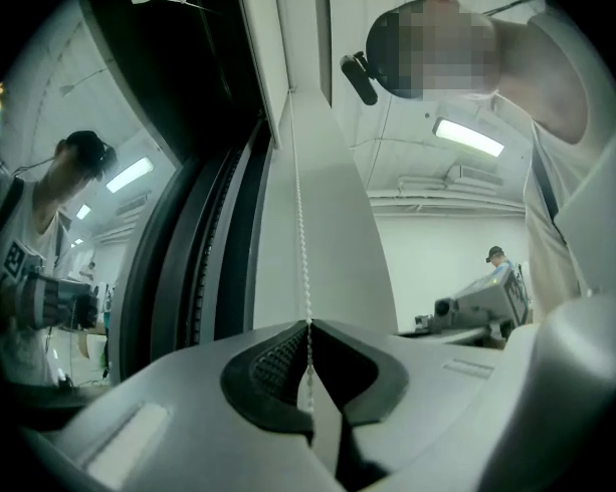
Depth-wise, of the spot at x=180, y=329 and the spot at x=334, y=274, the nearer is the spot at x=180, y=329.
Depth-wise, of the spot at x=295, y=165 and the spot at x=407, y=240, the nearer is the spot at x=295, y=165.
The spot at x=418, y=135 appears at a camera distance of 1.164 meters.
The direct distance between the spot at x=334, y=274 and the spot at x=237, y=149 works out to 0.325 meters.
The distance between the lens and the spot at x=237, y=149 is 0.281 meters.
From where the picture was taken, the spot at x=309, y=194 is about 0.315 meters away.
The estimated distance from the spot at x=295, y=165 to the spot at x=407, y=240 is 2.101 meters.
